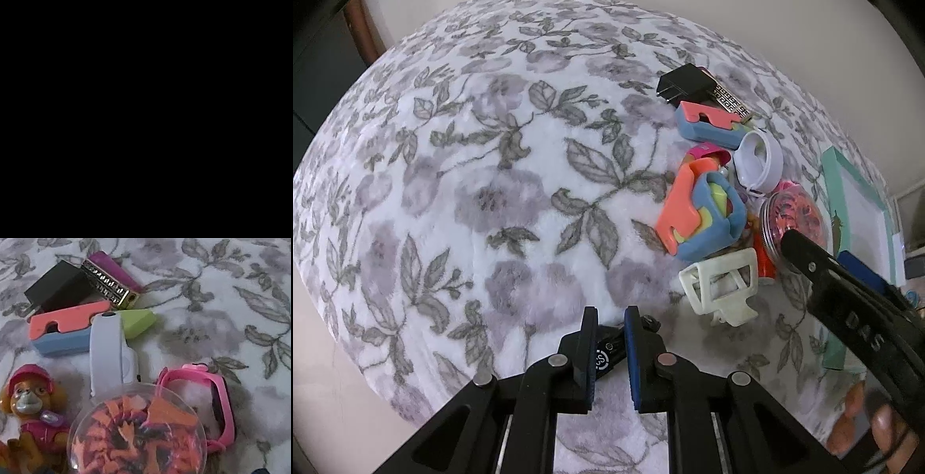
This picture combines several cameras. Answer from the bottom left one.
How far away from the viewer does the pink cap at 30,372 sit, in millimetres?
164 mm.
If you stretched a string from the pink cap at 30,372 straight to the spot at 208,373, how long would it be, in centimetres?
11.9 cm
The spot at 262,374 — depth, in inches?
Somewhere near 7.5 in.
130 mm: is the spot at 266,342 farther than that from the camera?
yes
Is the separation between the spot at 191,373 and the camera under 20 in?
yes
